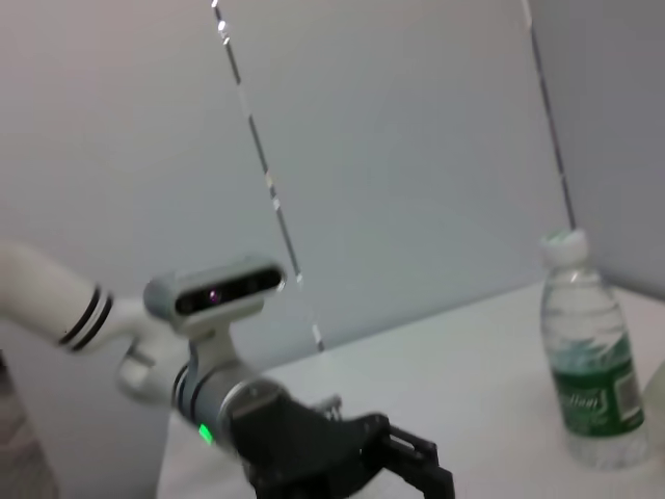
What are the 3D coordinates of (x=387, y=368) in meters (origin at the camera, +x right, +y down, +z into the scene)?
(0.057, 0.142, 0.759)

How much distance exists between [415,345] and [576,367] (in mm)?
369

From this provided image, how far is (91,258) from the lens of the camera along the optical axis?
80.7 cm

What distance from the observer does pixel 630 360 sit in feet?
1.488

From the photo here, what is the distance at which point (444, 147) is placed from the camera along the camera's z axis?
864 mm

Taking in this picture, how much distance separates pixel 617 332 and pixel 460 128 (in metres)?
0.474

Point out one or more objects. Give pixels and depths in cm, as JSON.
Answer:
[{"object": "bottle", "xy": [583, 365], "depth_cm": 44.8}]

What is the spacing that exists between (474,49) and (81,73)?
0.502 meters

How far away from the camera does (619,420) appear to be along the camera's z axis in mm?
452

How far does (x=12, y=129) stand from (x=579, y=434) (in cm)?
70.3

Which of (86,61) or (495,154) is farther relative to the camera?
(495,154)

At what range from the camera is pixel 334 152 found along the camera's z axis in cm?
84.0

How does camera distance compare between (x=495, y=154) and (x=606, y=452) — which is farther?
(x=495, y=154)

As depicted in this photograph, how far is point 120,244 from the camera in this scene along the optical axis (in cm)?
81.0

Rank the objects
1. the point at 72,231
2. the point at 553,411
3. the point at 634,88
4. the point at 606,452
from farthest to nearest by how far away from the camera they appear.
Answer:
the point at 72,231, the point at 634,88, the point at 553,411, the point at 606,452

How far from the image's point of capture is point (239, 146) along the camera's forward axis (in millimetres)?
816

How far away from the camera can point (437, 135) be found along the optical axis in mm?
859

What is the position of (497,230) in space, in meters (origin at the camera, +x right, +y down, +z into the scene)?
(0.225, -0.030, 0.899)
